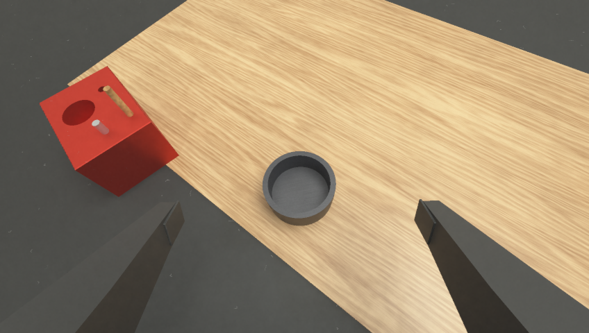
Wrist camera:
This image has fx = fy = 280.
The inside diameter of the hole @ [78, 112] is 2.2 centimeters.
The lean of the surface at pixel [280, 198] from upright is 90 deg.
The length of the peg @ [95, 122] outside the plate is 0.9 centimeters.
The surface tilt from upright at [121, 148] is 0 deg.
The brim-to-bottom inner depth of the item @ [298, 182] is 1.6 centimeters.
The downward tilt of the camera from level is 62 deg.
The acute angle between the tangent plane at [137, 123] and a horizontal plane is 0 deg.
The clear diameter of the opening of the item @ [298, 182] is 4.1 centimeters.
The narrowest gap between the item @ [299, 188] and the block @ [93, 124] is 7.9 centimeters.
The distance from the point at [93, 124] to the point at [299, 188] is 13.8 centimeters.
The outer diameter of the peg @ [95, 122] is 0.5 centimeters.
